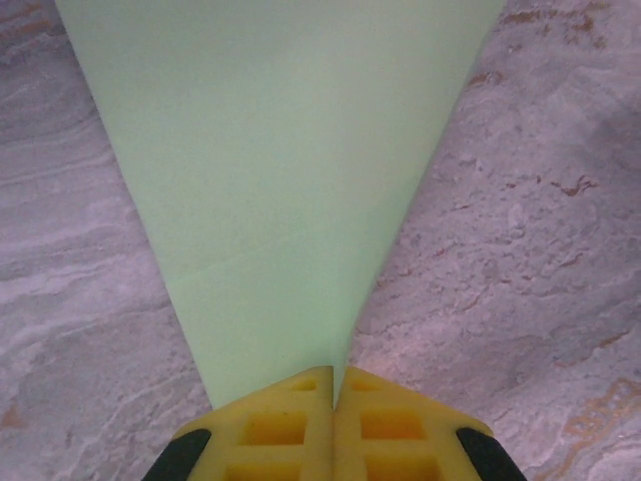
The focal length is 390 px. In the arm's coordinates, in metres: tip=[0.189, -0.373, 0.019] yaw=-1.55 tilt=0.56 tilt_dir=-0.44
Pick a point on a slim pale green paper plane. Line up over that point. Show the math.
Slim pale green paper plane: at (279, 151)
Spot straight below the gripper: (327, 385)
Gap right in the image ≈ -0.012 m
Gap up in the image ≈ 0.055 m
Image right, in the arm's axes = (cos(yaw), sin(yaw)) = (cos(-1.55), sin(-1.55)) = (0.021, -1.000)
Image up, in the arm's axes = (-sin(yaw), cos(yaw)) = (1.000, 0.021)
Move = gap right × image right + gap up × image up = -0.012 × (0.021, -1.000) + 0.055 × (1.000, 0.021) = (0.055, 0.013) m
Goal = tip + move = (0.189, -0.373) + (0.055, 0.013) = (0.244, -0.360) m
Distance to move = √(0.055² + 0.013²) = 0.057 m
Lined up already (within 0.02 m)? 0.057 ≥ 0.02, so no
